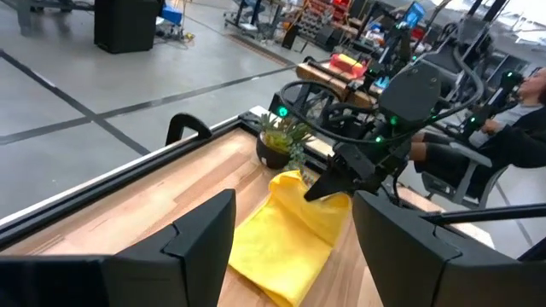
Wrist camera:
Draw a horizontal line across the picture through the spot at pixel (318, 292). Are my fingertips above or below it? Above.
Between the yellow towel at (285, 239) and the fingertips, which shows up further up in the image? The fingertips.
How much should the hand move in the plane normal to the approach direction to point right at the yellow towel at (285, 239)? Right 0.7 cm; down 24.3 cm.
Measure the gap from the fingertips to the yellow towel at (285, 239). Roughly 38.8 cm.
